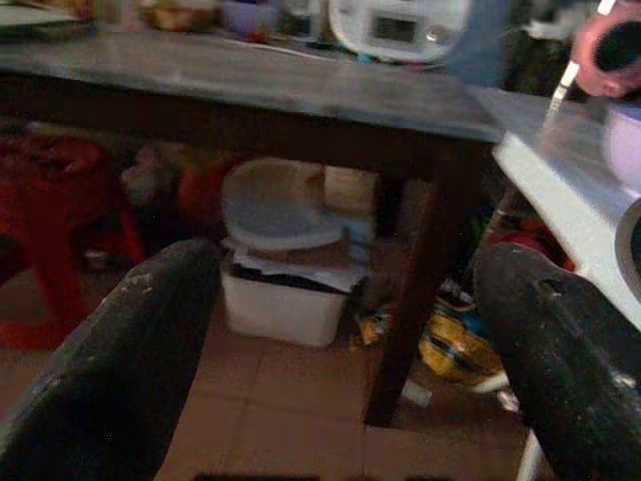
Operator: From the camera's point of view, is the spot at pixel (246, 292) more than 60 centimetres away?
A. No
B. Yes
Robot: B. Yes
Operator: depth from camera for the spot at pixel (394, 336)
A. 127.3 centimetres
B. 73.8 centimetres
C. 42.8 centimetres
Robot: B. 73.8 centimetres
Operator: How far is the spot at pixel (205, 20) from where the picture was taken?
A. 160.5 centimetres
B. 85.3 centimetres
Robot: B. 85.3 centimetres
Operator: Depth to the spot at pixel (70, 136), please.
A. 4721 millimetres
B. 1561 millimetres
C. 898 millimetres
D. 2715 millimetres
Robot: C. 898 millimetres
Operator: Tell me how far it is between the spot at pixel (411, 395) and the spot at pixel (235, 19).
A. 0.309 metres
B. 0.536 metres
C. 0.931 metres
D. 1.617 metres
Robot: C. 0.931 metres
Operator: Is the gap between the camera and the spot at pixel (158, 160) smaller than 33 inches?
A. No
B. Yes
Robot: A. No
